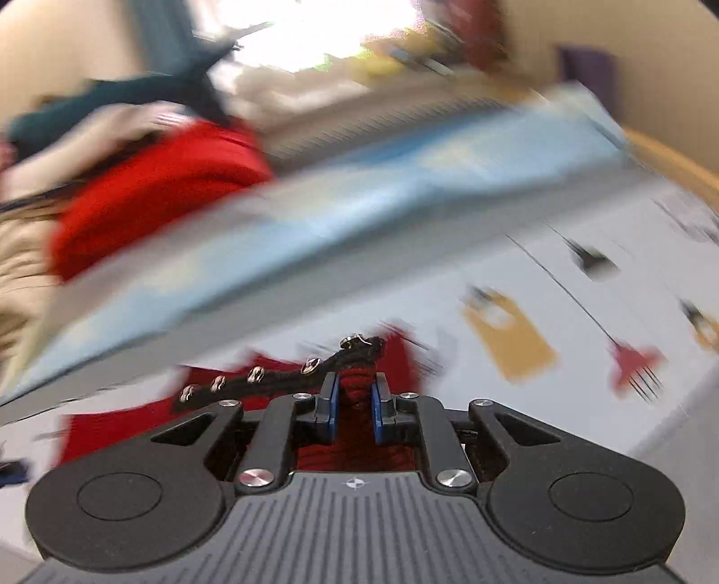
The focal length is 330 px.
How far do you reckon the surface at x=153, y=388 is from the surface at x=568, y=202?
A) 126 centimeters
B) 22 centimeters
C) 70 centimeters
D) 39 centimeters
C) 70 centimeters
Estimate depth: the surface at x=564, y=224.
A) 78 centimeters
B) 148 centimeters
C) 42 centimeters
C) 42 centimeters
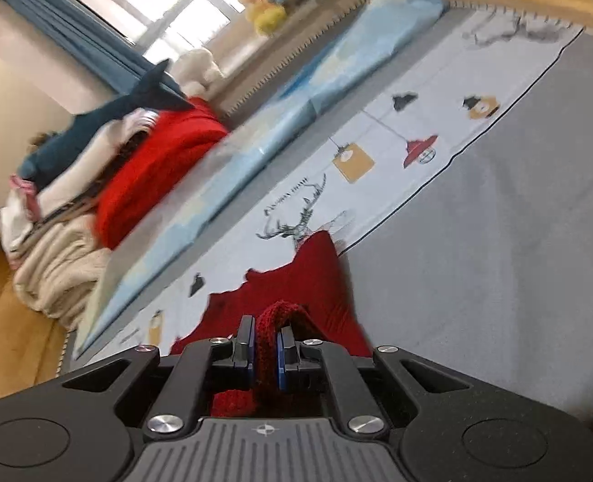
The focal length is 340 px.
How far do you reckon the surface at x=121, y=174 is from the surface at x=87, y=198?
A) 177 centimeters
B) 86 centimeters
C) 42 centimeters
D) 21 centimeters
D) 21 centimeters
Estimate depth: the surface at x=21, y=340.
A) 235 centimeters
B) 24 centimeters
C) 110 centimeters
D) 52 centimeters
C) 110 centimeters
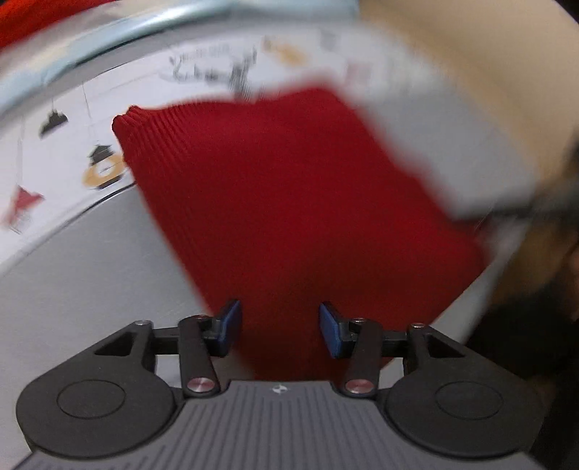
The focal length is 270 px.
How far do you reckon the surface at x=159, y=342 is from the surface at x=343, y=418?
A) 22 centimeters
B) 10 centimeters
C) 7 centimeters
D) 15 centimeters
C) 7 centimeters
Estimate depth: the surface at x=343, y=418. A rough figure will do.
5 centimeters
